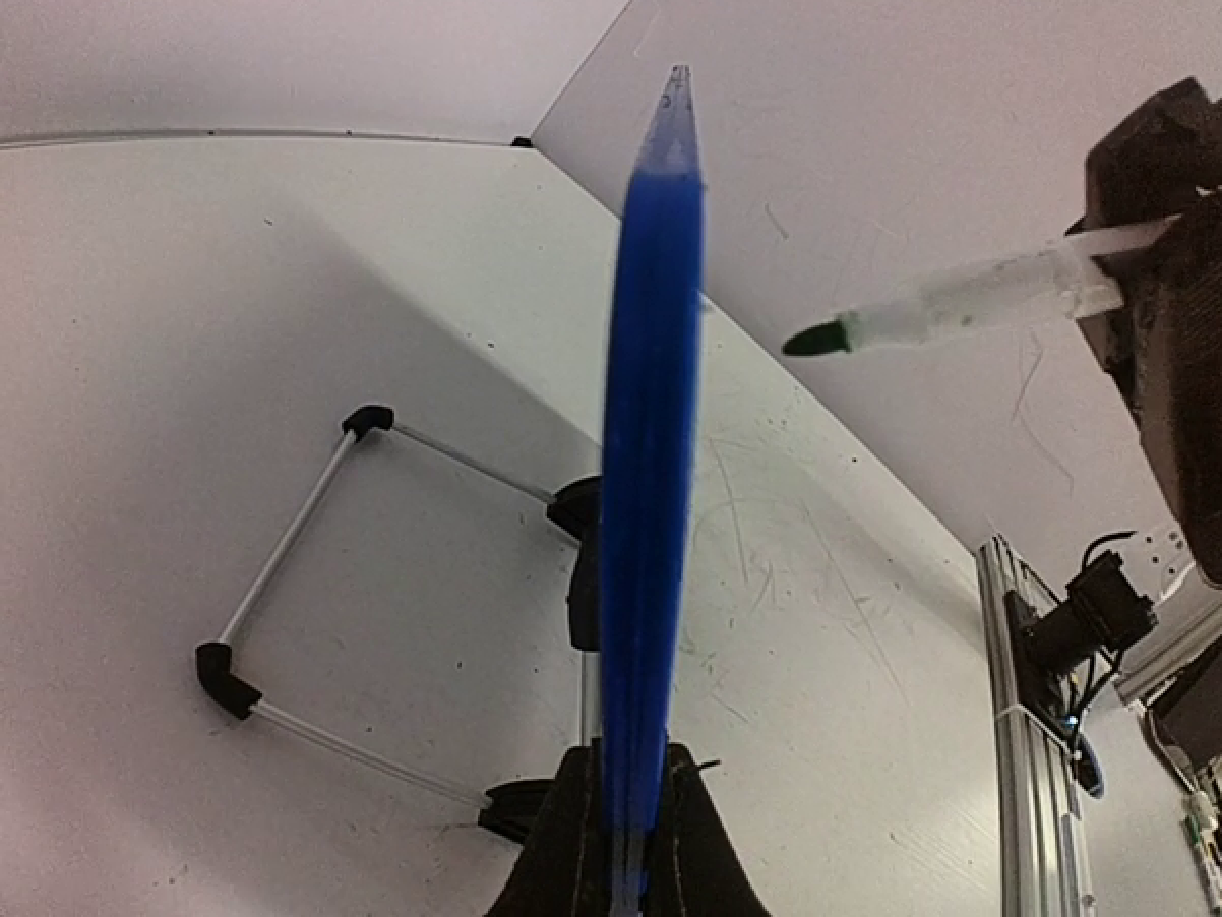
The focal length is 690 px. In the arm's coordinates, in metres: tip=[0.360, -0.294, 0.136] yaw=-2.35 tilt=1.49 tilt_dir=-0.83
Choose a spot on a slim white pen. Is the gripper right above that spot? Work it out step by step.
Slim white pen: at (1054, 281)
Going straight down, the gripper lands at: (635, 766)
Gap right in the image ≈ -0.001 m
Gap up in the image ≈ 0.013 m
Image right, in the arm's axes = (cos(yaw), sin(yaw)) = (cos(-2.35), sin(-2.35)) = (-0.703, -0.711)
Image up, in the arm's axes = (-sin(yaw), cos(yaw)) = (0.711, -0.703)
Move = gap right * image right + gap up * image up = -0.001 * (-0.703, -0.711) + 0.013 * (0.711, -0.703) = (0.010, -0.008) m
New position = tip + move = (0.360, -0.294) + (0.010, -0.008) = (0.370, -0.302) m
Distance to move = sqrt(0.010^2 + (-0.008)^2) = 0.013 m
Lined up (within 0.02 m)? 0.013 < 0.02, so yes
